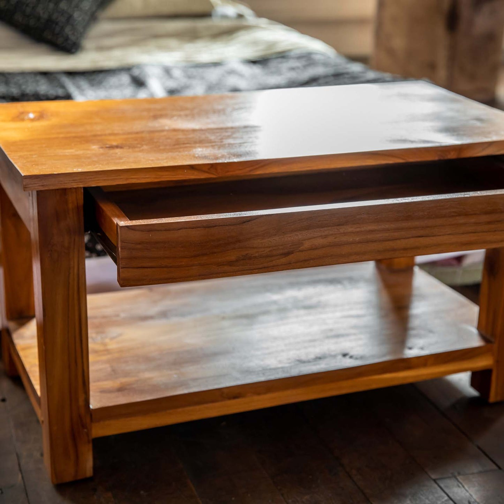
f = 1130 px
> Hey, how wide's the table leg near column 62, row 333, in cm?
Around 6.9 centimeters, I'd say.
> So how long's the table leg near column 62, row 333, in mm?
Looks like 414 millimeters.
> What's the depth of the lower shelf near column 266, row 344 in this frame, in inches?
The depth is 74.0 inches.
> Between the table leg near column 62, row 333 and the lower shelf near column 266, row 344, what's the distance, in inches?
Around 15.8 inches, point to point.
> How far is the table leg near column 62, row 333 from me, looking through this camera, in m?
Roughly 1.610 meters.
